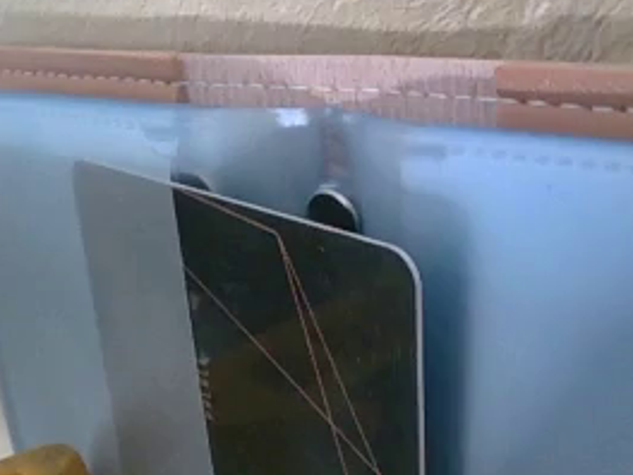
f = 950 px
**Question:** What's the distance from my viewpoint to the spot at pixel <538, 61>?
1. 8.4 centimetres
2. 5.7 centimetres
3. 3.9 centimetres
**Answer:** 1

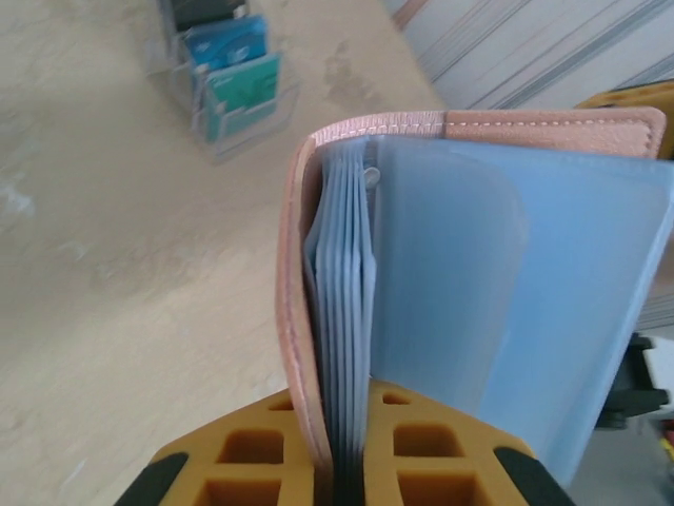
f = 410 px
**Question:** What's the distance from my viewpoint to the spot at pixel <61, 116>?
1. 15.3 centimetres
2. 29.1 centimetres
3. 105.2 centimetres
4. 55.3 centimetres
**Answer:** 2

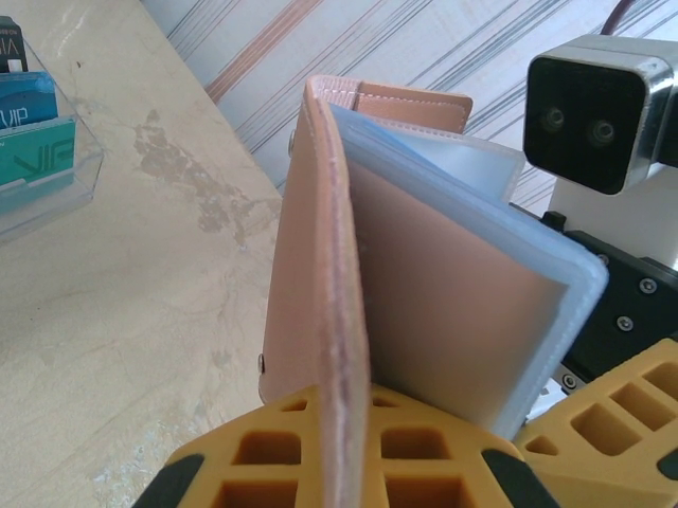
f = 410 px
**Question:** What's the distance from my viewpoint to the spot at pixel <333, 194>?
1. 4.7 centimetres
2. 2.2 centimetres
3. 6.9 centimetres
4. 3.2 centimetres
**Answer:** 3

